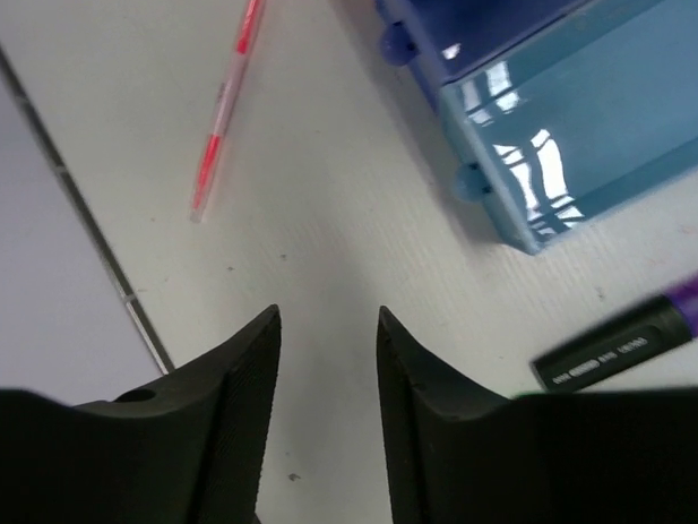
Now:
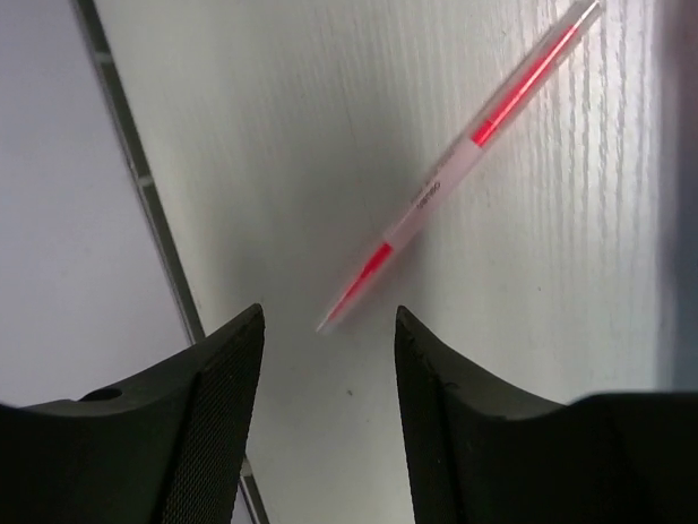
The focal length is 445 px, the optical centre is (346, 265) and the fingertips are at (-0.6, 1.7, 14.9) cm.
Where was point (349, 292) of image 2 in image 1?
[200, 180]
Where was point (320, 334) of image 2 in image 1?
[194, 222]
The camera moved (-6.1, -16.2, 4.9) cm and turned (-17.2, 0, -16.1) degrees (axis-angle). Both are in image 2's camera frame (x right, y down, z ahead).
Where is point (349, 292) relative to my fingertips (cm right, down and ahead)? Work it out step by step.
In image 1: (200, 180)
Lens distortion: small
With the camera's turn undone = (200, 180) rotated by (17.2, 0, 16.1) degrees = (235, -14)
Parallax in y = -14 − 292 = -306 px
Pixels from centre = -14 − 265 = -279 px
Depth = (focal length × move down − pixels from centre × move ahead) ÷ parallax = (445 × (-16.2) − (-279) × 4.9) ÷ (-306) = (-7209 − (-1367.1)) ÷ (-306) = -5841.9 ÷ (-306) = 19.1 cm
Right of the camera = (x − centre x) × depth ÷ focal length = (349 − 346) × 19.1 ÷ 445 = 0.1 cm
Down from the camera = (y − centre y) × depth ÷ focal length = (292 − 265) × 19.1 ÷ 445 = 1.2 cm
From the fingertips = (right, down, depth) − fingertips = (0.1, 1.2, 19.1) − (-0.6, 1.7, 14.9) = (0.7, -0.5, 4.2) cm
Between the fingers? no
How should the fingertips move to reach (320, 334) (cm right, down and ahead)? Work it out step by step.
In image 1: (194, 222)
Lens distortion: small
With the camera's turn undone = (194, 222) rotated by (17.2, 0, 16.1) degrees = (219, 34)
Parallax in y = 34 − 334 = -300 px
Pixels from centre = 34 − 265 = -231 px
Depth = (focal length × move down − pixels from centre × move ahead) ÷ parallax = (445 × (-16.2) − (-231) × 4.9) ÷ (-300) = (-7209 − (-1131.9)) ÷ (-300) = -6077.1 ÷ (-300) = 20.3 cm
Right of the camera = (x − centre x) × depth ÷ focal length = (320 − 346) × 20.3 ÷ 445 = -1.2 cm
Down from the camera = (y − centre y) × depth ÷ focal length = (334 − 265) × 20.3 ÷ 445 = 3.1 cm
From the fingertips = (right, down, depth) − fingertips = (-1.2, 3.1, 20.3) − (-0.6, 1.7, 14.9) = (-0.6, 1.4, 5.4) cm
Between the fingers? no
